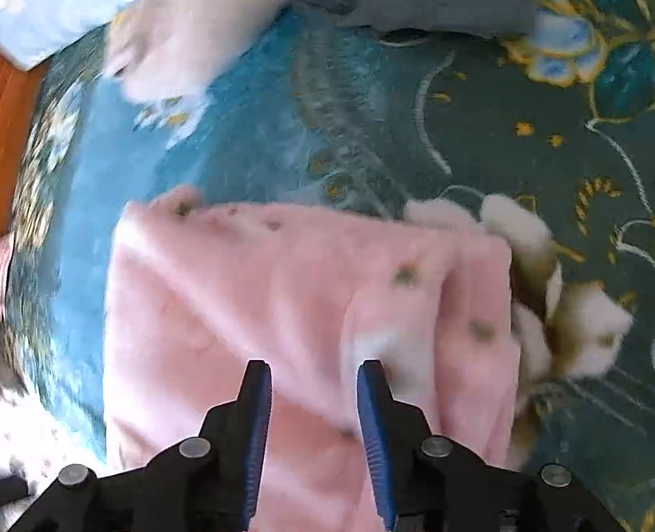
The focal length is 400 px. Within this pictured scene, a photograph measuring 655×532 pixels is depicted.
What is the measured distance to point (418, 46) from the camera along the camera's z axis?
0.24 meters

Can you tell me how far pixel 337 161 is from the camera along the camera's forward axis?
10.48 inches

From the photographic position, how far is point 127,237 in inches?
9.67

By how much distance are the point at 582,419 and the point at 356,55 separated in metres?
0.28

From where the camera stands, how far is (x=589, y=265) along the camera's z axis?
0.17 metres

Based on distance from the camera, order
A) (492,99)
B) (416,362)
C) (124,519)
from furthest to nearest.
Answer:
(492,99), (416,362), (124,519)

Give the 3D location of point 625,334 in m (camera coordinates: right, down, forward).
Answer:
(0.147, 0.033, 0.156)

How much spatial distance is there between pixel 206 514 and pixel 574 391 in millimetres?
182

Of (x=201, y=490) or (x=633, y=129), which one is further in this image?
(x=633, y=129)

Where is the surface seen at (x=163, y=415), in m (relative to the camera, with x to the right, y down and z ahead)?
(-0.095, 0.088, 0.211)

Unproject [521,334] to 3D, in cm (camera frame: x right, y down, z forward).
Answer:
(10.1, 3.5, 19.0)

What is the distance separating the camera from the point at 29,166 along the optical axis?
0.73 metres

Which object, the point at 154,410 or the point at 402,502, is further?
the point at 154,410

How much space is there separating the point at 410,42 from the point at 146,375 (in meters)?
0.28

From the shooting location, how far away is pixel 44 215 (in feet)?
2.00

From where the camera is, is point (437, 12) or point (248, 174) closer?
point (437, 12)

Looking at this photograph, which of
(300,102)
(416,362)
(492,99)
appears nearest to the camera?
(416,362)

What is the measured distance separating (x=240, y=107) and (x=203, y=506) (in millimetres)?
328

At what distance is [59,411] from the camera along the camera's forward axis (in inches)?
19.65

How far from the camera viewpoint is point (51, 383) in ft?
1.71

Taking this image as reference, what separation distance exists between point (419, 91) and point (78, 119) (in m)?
0.60

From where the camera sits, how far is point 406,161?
0.779 ft

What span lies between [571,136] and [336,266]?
0.14 metres
